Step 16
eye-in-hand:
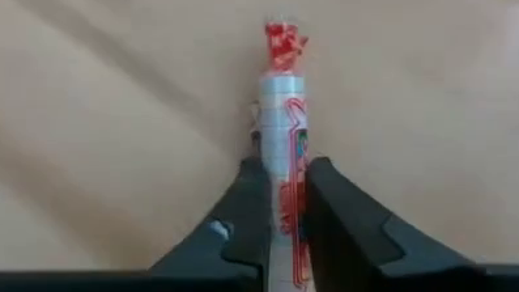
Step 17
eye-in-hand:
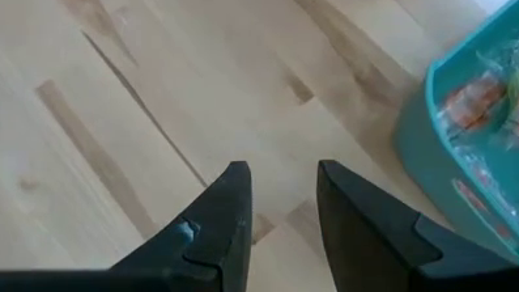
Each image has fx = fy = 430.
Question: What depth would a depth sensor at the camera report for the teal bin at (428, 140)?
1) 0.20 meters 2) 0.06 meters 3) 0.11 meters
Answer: 1) 0.20 meters

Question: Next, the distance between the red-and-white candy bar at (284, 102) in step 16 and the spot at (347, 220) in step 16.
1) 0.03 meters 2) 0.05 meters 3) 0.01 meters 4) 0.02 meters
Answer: 1) 0.03 meters

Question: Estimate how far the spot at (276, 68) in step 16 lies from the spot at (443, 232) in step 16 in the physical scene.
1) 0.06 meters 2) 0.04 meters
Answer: 1) 0.06 meters

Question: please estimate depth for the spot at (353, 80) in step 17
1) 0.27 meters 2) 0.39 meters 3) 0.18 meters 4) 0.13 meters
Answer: 1) 0.27 meters

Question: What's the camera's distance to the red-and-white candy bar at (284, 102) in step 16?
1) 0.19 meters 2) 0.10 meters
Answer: 2) 0.10 meters

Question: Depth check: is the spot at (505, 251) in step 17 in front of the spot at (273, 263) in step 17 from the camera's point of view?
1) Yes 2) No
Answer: 1) Yes

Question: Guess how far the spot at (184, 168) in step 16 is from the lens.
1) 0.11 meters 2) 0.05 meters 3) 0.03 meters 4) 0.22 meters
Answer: 1) 0.11 meters

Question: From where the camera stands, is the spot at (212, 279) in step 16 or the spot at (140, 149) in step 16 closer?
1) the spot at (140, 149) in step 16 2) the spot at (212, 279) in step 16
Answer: 2) the spot at (212, 279) in step 16

